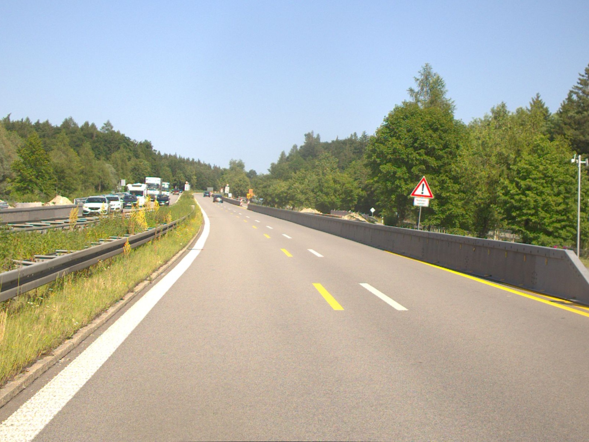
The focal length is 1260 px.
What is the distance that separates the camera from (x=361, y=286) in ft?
75.0

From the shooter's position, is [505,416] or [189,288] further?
[189,288]

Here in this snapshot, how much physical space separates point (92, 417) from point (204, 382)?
1.86 meters

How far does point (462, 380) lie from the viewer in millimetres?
10942

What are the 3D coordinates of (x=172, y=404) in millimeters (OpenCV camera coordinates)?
(-923, 1384, 9570)

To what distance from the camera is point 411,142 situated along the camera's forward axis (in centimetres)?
7812

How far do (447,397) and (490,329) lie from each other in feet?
17.6

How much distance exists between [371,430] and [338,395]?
4.65ft

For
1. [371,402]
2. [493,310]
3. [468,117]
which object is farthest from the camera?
[468,117]

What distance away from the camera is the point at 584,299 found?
19741 millimetres

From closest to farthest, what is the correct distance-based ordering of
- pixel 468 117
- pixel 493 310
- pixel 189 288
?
1. pixel 493 310
2. pixel 189 288
3. pixel 468 117

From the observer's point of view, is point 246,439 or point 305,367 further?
point 305,367

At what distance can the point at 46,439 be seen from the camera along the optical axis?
26.8ft

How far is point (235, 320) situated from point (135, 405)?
6862mm

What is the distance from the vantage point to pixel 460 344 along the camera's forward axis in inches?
539

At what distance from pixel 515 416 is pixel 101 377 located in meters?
3.77

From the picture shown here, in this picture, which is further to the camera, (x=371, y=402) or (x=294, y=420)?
(x=371, y=402)

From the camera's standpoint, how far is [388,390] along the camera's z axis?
34.1 feet

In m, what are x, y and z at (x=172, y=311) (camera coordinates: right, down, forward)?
(-1.71, 1.25, 17.61)

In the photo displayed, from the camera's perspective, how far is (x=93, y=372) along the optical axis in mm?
11338

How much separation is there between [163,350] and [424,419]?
15.1ft

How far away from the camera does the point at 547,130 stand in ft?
175

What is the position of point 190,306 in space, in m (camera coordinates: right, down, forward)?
(-1.52, 1.24, 18.42)
